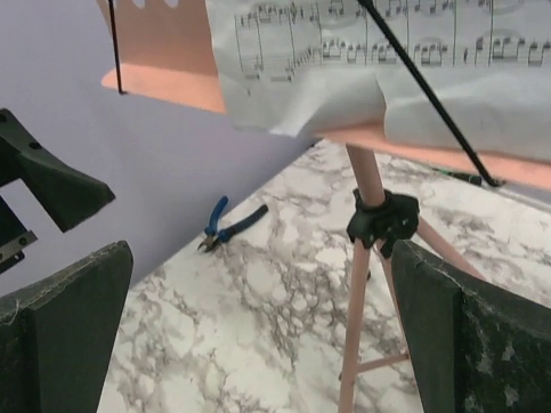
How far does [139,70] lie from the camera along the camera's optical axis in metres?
0.369

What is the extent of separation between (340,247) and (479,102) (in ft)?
1.939

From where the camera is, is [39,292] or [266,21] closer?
[39,292]

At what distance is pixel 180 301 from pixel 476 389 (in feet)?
2.416

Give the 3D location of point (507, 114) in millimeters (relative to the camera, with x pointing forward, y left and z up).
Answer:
(161, -85, 34)

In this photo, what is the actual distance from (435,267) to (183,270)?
0.762 metres

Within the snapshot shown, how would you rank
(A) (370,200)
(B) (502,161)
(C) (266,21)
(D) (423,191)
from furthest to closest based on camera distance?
(D) (423,191)
(A) (370,200)
(C) (266,21)
(B) (502,161)

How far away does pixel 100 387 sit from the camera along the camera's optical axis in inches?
4.98

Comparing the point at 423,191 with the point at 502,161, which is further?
the point at 423,191

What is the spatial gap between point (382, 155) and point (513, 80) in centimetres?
74.0

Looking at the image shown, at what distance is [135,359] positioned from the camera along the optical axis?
2.370 ft

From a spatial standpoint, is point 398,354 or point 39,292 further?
point 398,354

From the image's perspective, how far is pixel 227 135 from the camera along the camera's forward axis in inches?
35.48

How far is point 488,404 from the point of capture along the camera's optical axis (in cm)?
8.2

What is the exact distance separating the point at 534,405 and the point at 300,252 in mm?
704

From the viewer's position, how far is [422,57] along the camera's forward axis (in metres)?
0.175

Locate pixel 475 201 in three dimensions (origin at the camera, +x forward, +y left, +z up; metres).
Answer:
(0.718, -0.322, 0.009)

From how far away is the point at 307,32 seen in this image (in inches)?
8.11

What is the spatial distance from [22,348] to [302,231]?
72.5 cm

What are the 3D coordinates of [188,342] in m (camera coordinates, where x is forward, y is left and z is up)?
(0.711, 0.137, -0.215)

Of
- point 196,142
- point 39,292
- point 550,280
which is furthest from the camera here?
point 196,142

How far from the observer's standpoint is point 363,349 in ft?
1.968

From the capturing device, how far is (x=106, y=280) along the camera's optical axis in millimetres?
130
